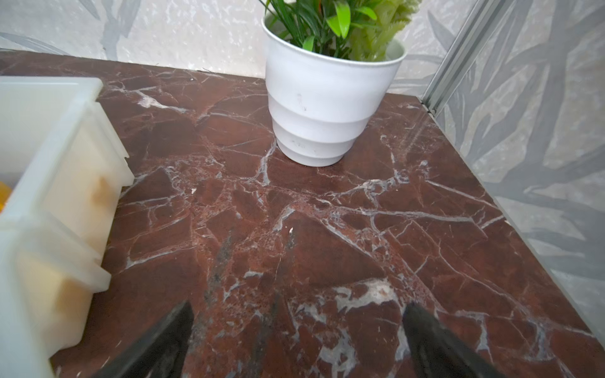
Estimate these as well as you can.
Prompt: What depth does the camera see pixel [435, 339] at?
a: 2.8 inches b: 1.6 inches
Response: a: 2.8 inches

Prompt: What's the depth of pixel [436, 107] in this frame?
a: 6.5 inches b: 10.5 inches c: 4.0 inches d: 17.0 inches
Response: d: 17.0 inches

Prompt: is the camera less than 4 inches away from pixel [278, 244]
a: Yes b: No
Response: b: No

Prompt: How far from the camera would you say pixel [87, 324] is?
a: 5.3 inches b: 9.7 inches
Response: a: 5.3 inches

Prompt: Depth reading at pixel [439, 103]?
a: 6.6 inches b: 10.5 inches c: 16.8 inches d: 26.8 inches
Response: c: 16.8 inches

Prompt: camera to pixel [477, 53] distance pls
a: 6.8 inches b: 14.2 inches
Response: b: 14.2 inches

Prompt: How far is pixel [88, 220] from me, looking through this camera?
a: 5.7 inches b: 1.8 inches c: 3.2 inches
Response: a: 5.7 inches

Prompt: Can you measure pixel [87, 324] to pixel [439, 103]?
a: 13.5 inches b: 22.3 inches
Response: b: 22.3 inches

